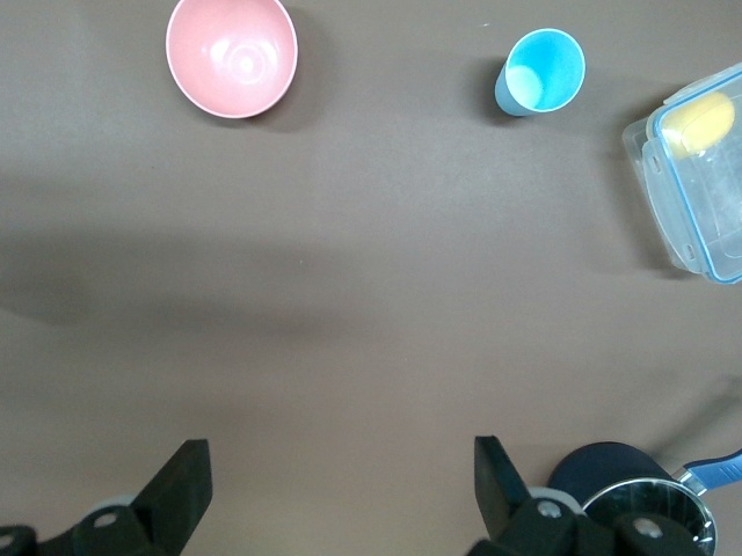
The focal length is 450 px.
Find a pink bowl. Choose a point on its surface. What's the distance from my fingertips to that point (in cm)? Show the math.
Where the fingertips would meet: at (344, 443), depth ≈ 16.4 cm
Pink bowl: at (233, 49), depth ≈ 48.9 cm
Ahead = object depth − fingertip depth = 48.9 − 16.4 = 32.5 cm
Right of the fingertips ≈ -14.3 cm
Down from the fingertips ≈ -31.3 cm
Total distance = √(ahead² + right² + down²) = √(32.5² + (-14.3)² + (-31.3)²) = 47.3 cm
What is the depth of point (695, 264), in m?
0.486
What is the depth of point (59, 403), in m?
0.585
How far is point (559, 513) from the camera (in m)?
0.101
